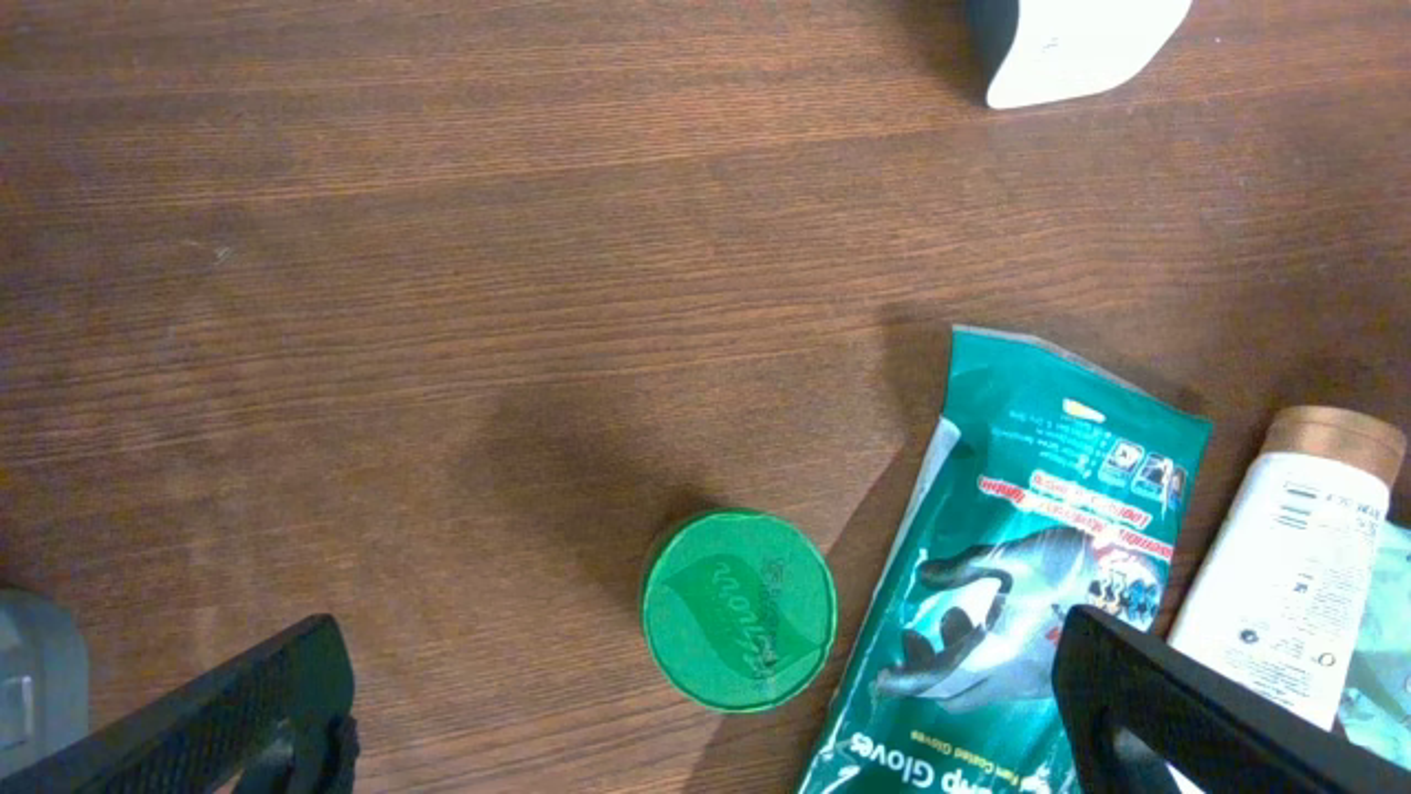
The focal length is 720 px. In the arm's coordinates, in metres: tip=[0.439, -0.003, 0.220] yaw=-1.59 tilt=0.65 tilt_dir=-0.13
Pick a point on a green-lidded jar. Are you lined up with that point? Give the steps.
Green-lidded jar: at (737, 581)
Spot straight below the gripper: (666, 582)
Offset right in the picture ~ 0.024 m
Offset up in the picture ~ 0.000 m
Picture right, in the arm's axes = (cos(yaw), sin(yaw)) = (cos(-1.59), sin(-1.59)) = (-0.019, -1.000)
Picture up, in the arm's axes = (-sin(yaw), cos(yaw)) = (1.000, -0.019)
Move = offset right * picture right + offset up * picture up = 0.024 * (-0.019, -1.000) + 0.000 * (1.000, -0.019) = (0.000, -0.024) m
New position = tip + move = (0.439, -0.003) + (0.000, -0.024) = (0.439, -0.027) m
Length of the move = sqrt(0.000**2 + (-0.024)**2) = 0.024 m
Lined up (within 0.02 m)? 0.024 >= 0.02, so no
